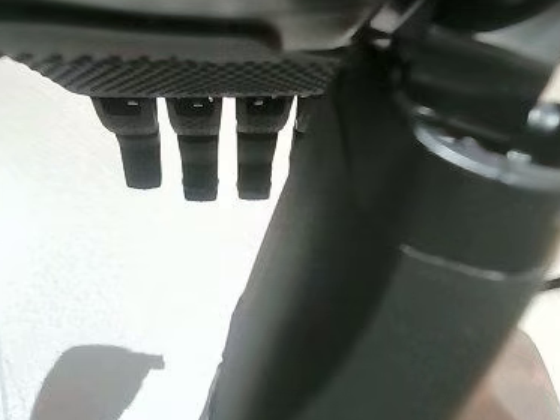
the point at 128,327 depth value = 562 mm
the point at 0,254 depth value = 551 mm
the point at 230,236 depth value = 666 mm
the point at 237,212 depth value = 690 mm
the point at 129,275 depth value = 593 mm
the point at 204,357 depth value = 575 mm
